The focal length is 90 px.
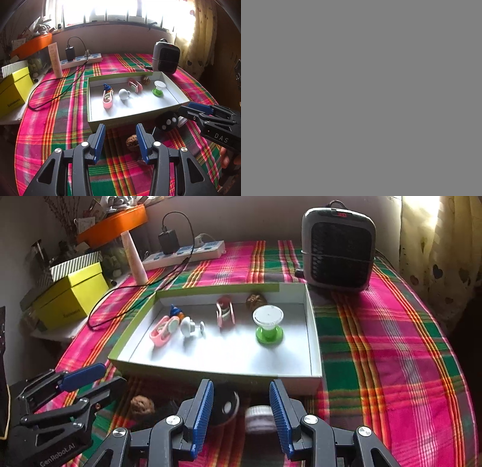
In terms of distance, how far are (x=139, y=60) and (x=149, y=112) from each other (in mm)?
367

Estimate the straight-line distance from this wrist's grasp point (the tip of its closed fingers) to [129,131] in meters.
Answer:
0.051

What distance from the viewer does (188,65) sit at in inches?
23.88

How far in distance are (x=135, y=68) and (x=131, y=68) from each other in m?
0.025

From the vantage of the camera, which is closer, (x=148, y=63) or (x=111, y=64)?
(x=111, y=64)

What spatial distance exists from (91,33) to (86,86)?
426mm

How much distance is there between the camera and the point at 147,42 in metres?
0.549

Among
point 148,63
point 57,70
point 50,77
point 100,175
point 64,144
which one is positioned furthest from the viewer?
point 148,63

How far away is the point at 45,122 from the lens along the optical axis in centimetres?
16.9

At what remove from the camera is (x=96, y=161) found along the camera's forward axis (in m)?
0.067

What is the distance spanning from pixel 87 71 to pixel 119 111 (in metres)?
0.226

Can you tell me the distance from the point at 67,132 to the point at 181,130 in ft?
0.820

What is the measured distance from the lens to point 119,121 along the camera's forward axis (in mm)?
160

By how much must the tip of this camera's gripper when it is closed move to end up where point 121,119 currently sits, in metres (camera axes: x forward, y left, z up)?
(0.027, -0.003, 0.006)

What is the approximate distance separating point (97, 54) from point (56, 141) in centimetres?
42.9

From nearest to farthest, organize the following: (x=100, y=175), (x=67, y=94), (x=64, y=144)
(x=100, y=175) < (x=64, y=144) < (x=67, y=94)

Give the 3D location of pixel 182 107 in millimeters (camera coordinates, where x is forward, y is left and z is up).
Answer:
(132, -104, -10)

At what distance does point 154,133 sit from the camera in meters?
0.144

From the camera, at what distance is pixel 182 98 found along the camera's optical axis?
21.3 centimetres

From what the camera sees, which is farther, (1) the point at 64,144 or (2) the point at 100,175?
(1) the point at 64,144

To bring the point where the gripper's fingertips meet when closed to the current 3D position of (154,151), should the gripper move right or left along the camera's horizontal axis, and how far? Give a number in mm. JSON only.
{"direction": "right", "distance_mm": 30}

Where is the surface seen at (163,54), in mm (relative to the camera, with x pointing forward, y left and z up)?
(281, -157, 178)

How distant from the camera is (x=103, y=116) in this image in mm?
192

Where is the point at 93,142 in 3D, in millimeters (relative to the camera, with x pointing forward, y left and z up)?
(80, 26, -38)

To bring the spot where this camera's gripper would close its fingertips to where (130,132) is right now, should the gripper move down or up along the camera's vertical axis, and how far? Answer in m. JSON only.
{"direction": "down", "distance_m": 0.022}

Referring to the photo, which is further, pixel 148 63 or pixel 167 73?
pixel 148 63

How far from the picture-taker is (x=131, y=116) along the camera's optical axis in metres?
0.159
